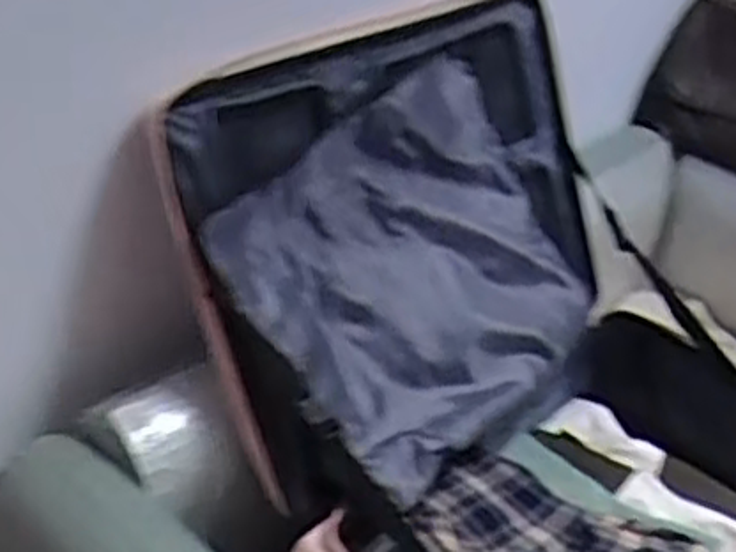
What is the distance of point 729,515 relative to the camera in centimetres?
108.9

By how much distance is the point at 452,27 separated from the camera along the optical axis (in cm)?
104.4

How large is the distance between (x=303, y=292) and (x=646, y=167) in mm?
648

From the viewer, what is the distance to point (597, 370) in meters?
1.15

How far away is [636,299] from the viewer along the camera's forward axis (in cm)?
147.3

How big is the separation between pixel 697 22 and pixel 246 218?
84.5 cm

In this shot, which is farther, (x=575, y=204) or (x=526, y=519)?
(x=575, y=204)

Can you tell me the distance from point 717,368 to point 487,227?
0.31 m

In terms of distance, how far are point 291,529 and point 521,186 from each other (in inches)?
17.56

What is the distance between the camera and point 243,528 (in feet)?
2.84

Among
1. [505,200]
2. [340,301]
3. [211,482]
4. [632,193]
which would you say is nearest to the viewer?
[211,482]

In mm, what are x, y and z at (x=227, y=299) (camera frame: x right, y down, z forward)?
(-114, 19, 837)

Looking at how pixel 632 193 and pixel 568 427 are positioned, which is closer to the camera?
pixel 568 427

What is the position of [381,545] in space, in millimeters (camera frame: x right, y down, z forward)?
(12, 240, 909)

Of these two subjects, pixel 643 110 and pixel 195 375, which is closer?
pixel 195 375

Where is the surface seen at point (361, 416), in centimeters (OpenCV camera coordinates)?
(-0.6, 12.9, 93.7)

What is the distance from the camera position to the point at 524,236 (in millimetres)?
1081

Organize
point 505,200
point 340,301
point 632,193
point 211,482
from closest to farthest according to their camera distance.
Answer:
point 211,482
point 340,301
point 505,200
point 632,193

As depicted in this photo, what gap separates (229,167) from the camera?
83.4cm

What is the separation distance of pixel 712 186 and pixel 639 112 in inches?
5.87

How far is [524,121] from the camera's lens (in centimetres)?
110.6

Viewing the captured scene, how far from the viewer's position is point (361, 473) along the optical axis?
2.973ft

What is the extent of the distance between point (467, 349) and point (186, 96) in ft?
1.23
